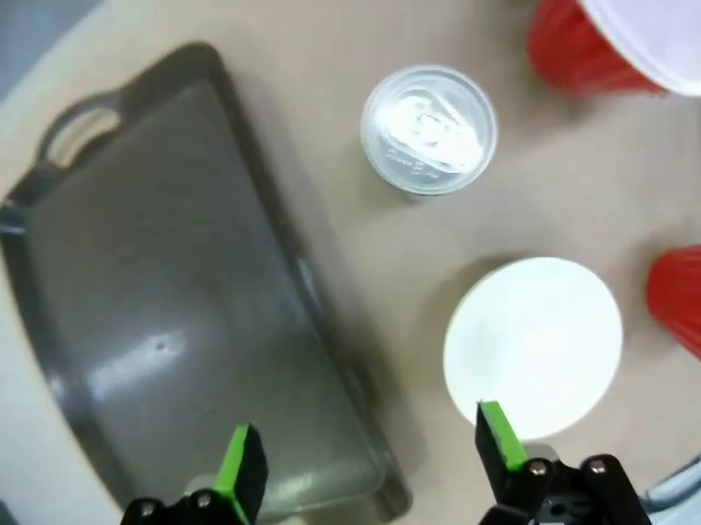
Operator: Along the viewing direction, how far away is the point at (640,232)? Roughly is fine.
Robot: 25 cm
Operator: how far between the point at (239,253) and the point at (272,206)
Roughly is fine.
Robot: 4 cm
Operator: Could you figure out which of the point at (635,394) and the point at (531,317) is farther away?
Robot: The point at (635,394)
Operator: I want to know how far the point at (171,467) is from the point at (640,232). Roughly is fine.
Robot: 44 cm
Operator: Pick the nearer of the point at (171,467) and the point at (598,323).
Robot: The point at (598,323)
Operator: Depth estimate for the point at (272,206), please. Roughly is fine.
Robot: 25 cm
